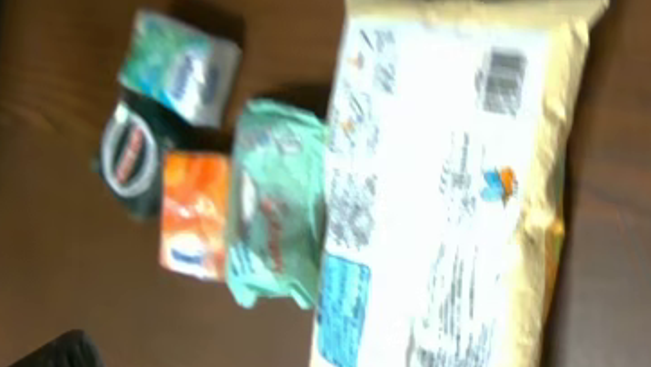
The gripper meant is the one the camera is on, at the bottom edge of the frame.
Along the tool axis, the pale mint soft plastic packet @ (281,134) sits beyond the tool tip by 0.210 m.
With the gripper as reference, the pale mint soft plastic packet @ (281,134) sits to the left.
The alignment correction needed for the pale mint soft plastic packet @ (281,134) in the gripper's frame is 0.054 m left and 0.049 m down.
